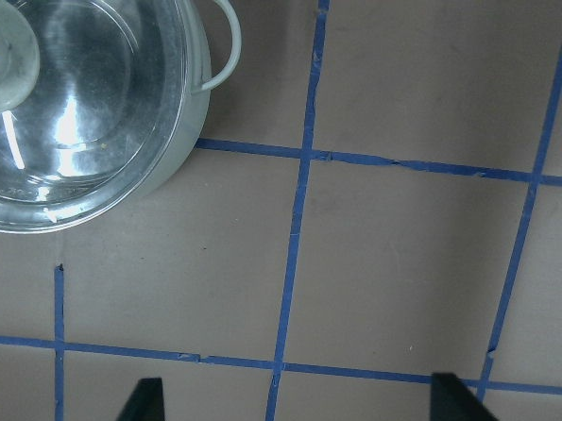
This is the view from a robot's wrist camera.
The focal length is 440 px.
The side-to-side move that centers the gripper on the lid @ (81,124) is 17.0 cm to the left.
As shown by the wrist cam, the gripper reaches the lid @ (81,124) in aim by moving up.
